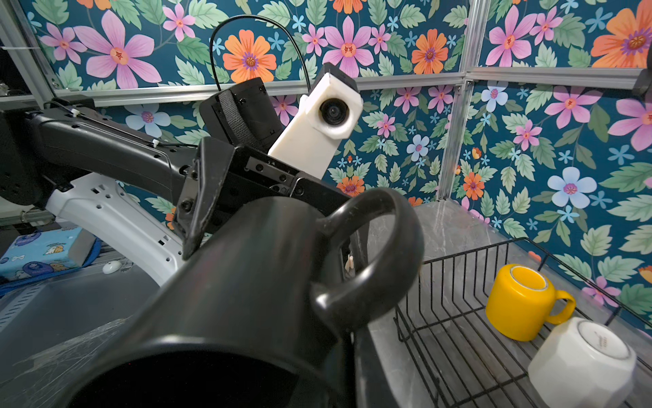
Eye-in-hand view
A string stretched from pixel (593, 371) to pixel (466, 190) would measure 601 mm.
From pixel (385, 77) to pixel (542, 230) it is 562 mm.
Looking through the camera, pixel (145, 218) is about 344 mm away.
Measured from the camera, pixel (385, 77) is 644 mm away.
Pixel (487, 309) has a depth from the camera of 434 mm.
The distance from the camera to pixel (195, 95) is 527 mm.
